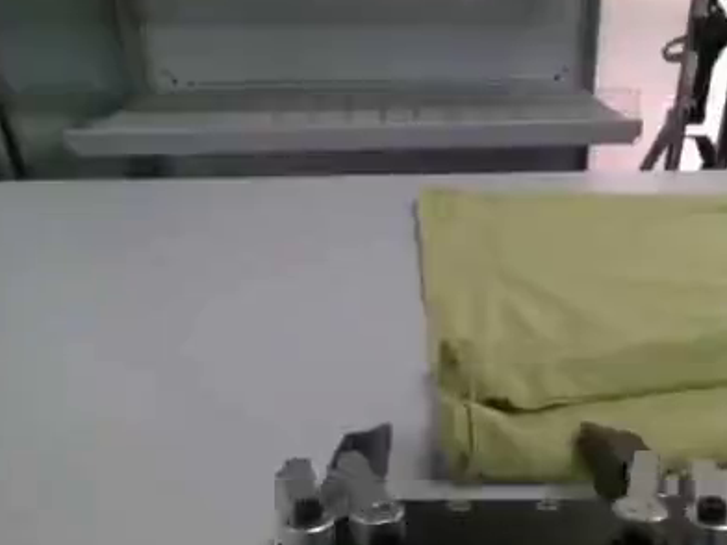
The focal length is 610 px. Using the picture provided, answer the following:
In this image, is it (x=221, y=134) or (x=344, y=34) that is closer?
(x=221, y=134)

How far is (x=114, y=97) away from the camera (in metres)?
1.202

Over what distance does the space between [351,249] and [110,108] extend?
93.4 cm

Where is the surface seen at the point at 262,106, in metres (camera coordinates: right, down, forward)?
(-0.171, -0.291, 1.125)

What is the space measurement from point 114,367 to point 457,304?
0.162 metres

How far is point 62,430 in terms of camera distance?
24.6cm

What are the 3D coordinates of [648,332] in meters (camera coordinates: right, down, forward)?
(0.138, 0.029, 0.280)

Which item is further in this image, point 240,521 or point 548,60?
point 548,60

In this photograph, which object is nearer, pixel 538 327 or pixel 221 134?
pixel 538 327

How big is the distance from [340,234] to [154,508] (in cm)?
23.6

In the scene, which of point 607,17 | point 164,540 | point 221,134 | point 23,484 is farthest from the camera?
point 607,17

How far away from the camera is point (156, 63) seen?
1301mm

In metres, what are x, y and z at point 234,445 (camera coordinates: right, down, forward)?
(-0.046, 0.064, 0.231)

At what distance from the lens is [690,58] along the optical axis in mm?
818

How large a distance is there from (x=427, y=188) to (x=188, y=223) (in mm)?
178

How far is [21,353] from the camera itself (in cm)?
30.1

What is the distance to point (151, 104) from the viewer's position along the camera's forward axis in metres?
1.175

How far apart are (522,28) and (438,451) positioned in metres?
1.208

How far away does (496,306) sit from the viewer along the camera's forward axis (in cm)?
31.1

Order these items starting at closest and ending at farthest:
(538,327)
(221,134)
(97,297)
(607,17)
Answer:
(538,327) < (97,297) < (221,134) < (607,17)

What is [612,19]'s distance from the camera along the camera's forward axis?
124.2 cm

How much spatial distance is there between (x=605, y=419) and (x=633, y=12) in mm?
1274

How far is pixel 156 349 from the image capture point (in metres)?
0.296
